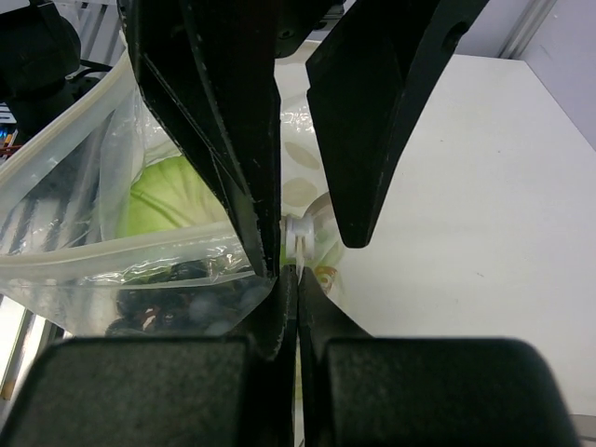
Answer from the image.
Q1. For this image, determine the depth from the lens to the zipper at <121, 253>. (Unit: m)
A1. Roughly 0.128 m.

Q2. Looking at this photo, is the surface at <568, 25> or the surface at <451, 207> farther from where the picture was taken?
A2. The surface at <568, 25>.

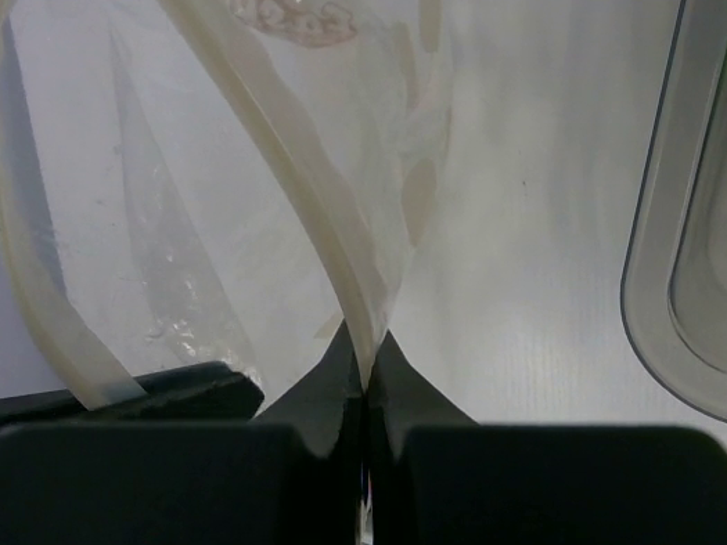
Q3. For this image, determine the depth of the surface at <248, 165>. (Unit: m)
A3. Roughly 0.372 m.

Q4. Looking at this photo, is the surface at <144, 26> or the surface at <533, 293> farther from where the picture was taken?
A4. The surface at <144, 26>.

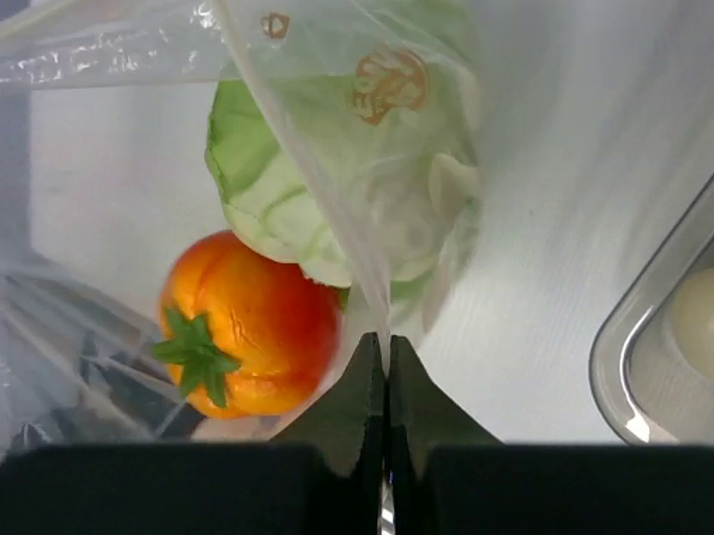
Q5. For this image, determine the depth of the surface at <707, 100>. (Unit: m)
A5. Roughly 0.267 m.

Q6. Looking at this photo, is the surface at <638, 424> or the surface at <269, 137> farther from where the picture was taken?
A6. The surface at <638, 424>.

